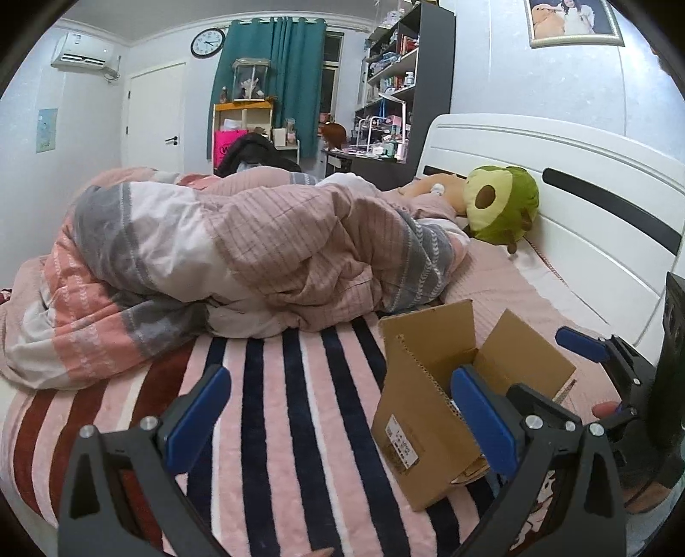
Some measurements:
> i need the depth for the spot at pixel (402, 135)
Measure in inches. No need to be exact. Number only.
61
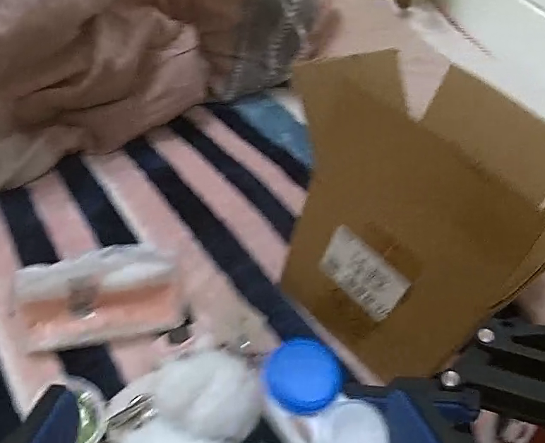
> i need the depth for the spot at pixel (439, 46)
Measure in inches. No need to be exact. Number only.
26
